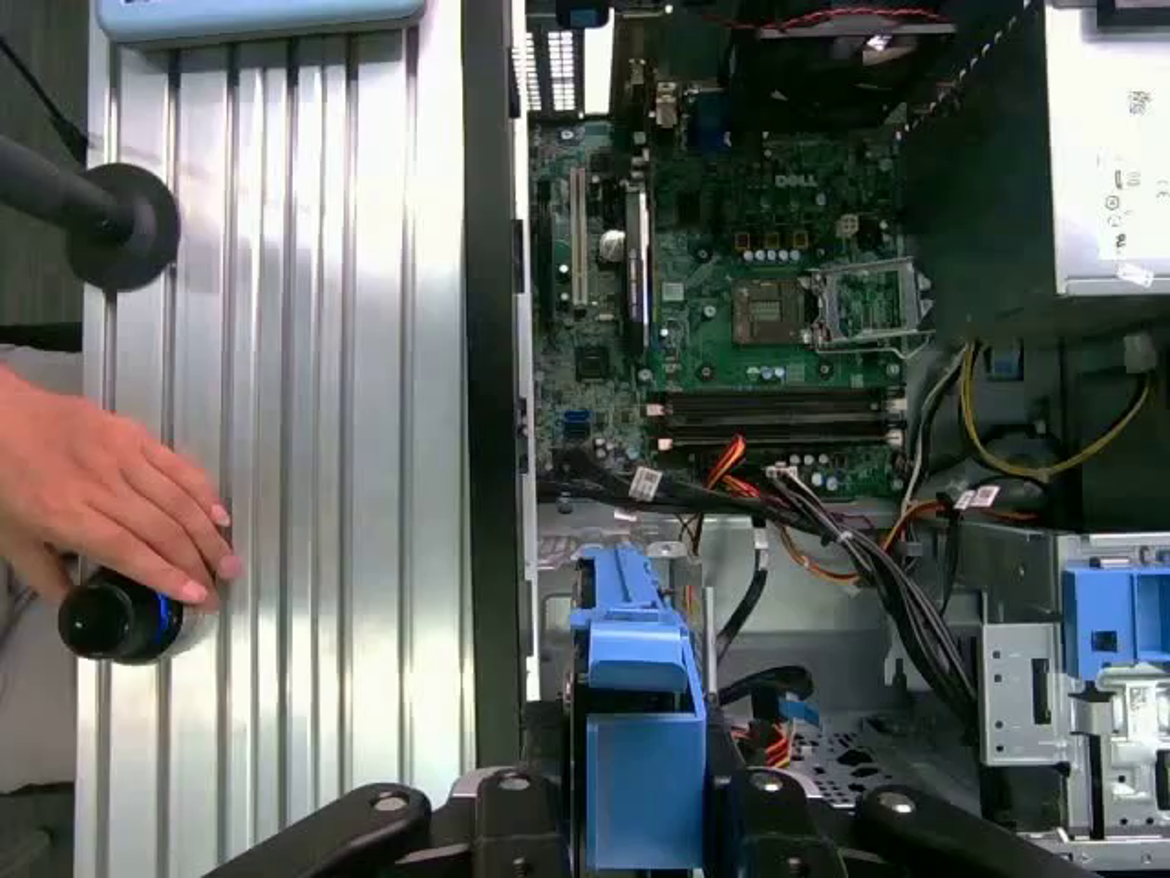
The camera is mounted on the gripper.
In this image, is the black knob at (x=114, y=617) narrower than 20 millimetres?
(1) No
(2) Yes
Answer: (1)
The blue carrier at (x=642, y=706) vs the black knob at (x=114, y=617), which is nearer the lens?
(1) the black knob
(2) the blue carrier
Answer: (2)
